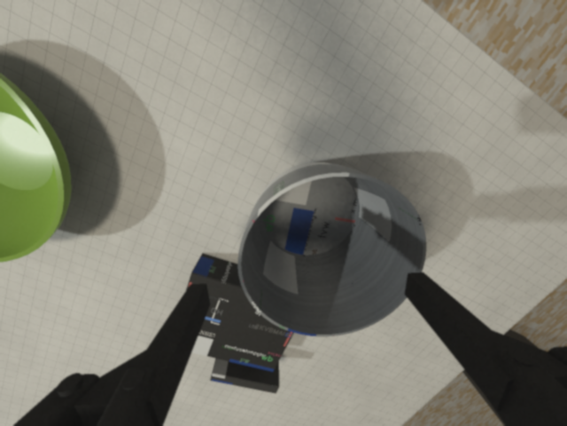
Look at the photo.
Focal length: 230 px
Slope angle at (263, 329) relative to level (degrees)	0
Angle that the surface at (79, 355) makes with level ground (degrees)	0
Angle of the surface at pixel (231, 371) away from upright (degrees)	0
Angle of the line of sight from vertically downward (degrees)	21
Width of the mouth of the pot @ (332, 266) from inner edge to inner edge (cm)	10
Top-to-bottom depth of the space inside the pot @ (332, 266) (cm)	8
